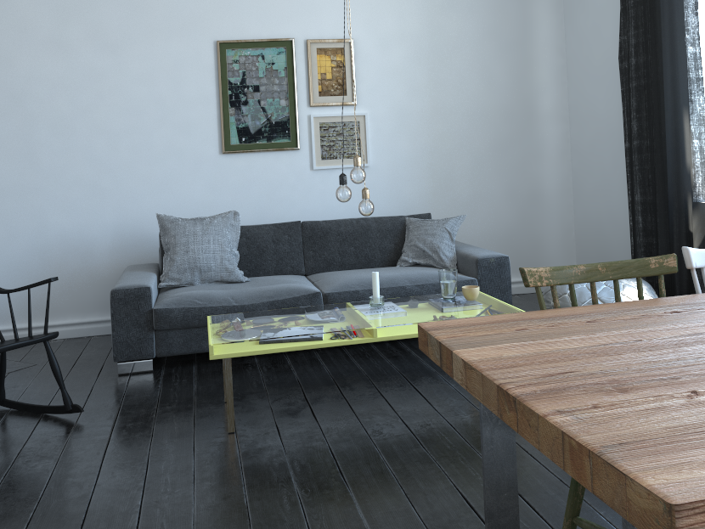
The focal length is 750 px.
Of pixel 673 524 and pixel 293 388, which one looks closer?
pixel 673 524

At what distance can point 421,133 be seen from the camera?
564cm

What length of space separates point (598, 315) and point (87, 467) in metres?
2.10

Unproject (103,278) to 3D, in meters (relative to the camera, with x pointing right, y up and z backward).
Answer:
(-1.73, -0.09, -5.31)

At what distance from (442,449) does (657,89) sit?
2777 millimetres

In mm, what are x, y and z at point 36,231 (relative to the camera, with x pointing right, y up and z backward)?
(-2147, 232, -5181)

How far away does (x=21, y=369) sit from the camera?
455cm

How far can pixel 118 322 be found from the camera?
424 centimetres

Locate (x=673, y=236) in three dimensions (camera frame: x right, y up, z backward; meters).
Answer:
(1.93, 0.17, -4.45)

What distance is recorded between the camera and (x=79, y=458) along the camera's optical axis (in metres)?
3.13

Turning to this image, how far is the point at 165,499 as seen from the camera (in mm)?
2707

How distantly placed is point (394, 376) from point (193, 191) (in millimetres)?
2228

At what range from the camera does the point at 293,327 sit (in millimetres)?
11057

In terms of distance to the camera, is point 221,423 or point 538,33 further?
point 538,33

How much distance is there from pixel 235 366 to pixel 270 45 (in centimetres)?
236

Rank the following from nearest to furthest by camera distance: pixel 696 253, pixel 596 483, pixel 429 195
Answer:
pixel 596 483
pixel 696 253
pixel 429 195

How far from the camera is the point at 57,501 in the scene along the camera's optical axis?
108 inches

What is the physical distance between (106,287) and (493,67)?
130 inches

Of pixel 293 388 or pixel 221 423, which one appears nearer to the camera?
pixel 221 423

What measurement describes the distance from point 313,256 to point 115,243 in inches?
54.9

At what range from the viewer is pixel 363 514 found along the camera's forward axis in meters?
2.51

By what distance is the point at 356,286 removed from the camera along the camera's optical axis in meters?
4.51

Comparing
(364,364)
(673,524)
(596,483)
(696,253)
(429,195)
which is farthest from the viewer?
(429,195)
